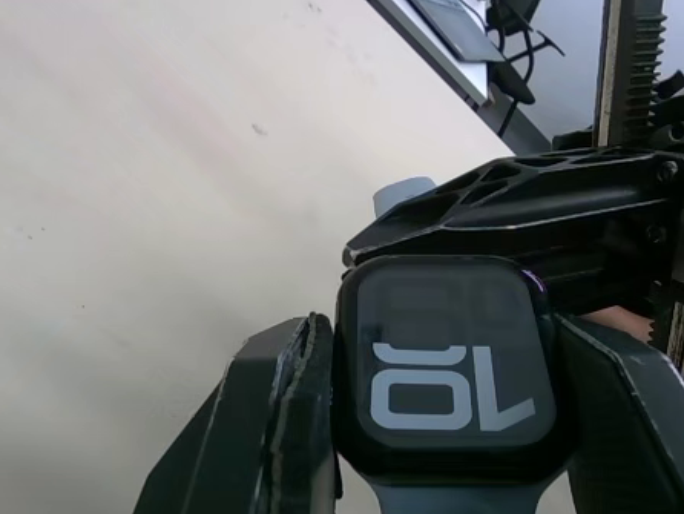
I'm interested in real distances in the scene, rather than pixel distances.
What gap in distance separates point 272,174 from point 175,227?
77mm

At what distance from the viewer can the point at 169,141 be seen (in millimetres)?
250

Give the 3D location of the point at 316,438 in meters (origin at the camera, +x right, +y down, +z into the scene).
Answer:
(-0.003, 0.022, 0.072)

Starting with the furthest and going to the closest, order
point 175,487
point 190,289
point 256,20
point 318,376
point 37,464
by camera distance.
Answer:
point 256,20 → point 190,289 → point 37,464 → point 318,376 → point 175,487

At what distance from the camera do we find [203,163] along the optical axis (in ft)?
0.84

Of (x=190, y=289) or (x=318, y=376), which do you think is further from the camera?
(x=190, y=289)

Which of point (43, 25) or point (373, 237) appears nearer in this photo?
point (373, 237)

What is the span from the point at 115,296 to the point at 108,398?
0.03m

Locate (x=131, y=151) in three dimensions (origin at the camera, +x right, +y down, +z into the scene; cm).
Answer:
(-7.8, -3.9, 23.1)

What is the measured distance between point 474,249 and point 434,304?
0.02 metres

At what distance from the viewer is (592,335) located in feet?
0.28

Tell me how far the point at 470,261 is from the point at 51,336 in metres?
0.12

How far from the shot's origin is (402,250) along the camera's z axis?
0.11m

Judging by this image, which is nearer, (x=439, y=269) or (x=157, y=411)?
(x=439, y=269)

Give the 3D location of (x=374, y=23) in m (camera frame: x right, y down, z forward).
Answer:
(0.032, -0.224, 0.594)

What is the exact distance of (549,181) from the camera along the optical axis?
0.11 m

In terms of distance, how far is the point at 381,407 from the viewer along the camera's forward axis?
0.08 m

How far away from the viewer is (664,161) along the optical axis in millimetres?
121

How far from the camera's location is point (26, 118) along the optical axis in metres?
0.21

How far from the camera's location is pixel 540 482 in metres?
0.08

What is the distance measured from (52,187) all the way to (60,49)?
0.08m

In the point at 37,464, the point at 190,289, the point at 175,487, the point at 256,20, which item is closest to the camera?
the point at 175,487

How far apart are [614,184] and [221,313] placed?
135mm
